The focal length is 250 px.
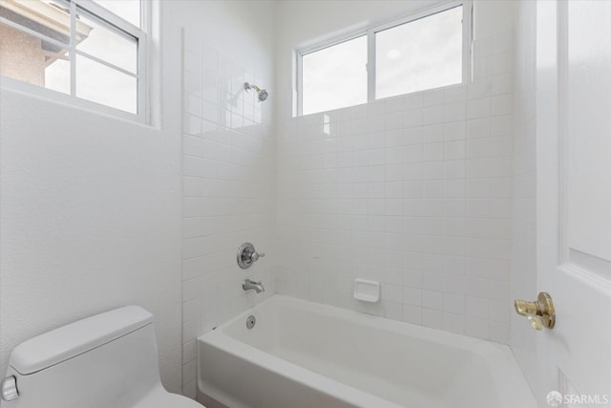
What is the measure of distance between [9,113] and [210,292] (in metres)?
1.14

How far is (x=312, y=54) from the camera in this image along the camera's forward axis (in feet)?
6.68

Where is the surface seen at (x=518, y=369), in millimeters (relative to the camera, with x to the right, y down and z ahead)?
(998, 773, 1169)

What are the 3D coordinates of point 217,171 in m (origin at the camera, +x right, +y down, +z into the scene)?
(-0.55, -0.20, 1.55)

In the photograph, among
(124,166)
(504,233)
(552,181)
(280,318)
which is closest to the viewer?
(552,181)

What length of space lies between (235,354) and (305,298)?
2.52 feet

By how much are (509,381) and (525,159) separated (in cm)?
98

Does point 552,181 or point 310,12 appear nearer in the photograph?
point 552,181

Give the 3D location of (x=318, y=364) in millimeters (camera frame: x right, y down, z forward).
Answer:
(89, 1101, 1716)

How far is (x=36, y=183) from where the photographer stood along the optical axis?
0.86m

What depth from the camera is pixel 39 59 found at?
94 centimetres

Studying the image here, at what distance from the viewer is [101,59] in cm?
112

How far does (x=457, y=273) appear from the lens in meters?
1.46

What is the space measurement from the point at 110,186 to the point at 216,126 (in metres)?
0.69

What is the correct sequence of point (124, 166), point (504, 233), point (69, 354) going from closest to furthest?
point (69, 354), point (124, 166), point (504, 233)

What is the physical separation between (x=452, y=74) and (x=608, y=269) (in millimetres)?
1547

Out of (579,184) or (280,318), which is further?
(280,318)

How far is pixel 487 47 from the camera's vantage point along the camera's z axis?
1.38 metres

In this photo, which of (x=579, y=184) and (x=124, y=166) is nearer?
(x=579, y=184)

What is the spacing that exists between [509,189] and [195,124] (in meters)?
1.75

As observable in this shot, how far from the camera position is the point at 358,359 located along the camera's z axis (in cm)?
162

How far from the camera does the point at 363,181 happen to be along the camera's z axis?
1.71 meters

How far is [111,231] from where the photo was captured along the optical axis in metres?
1.05
